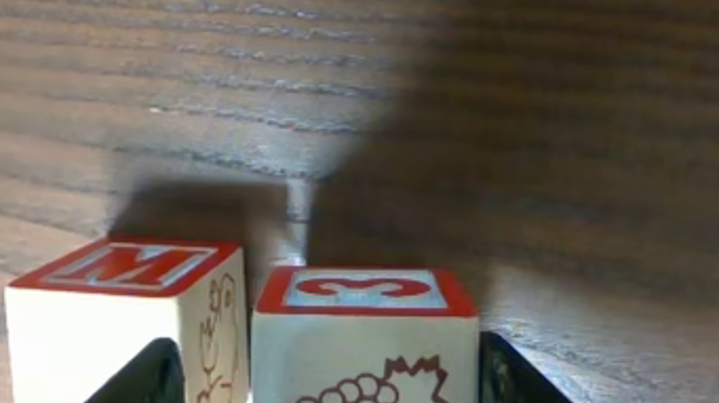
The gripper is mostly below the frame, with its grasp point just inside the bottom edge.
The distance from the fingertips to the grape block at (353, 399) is 1 cm.
